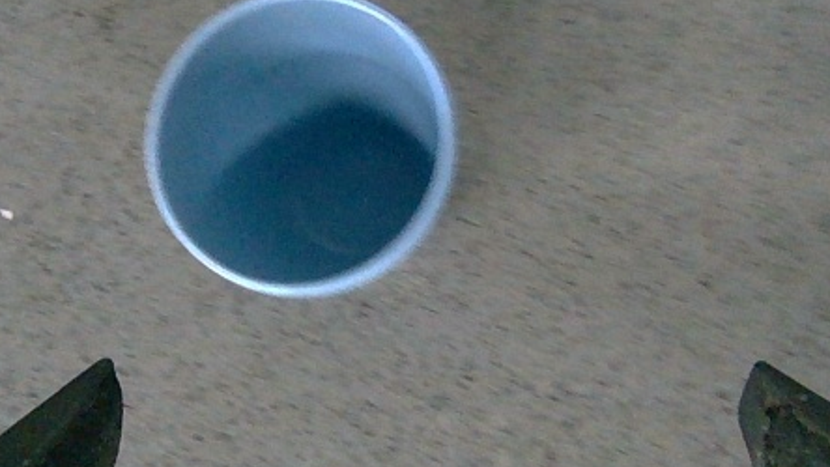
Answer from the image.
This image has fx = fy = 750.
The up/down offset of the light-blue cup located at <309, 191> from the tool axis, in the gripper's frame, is 6.0 centimetres down.
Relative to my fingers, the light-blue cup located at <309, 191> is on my left.
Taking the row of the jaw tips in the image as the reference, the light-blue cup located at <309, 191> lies above it.
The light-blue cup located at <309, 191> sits 28.4 centimetres from the camera.
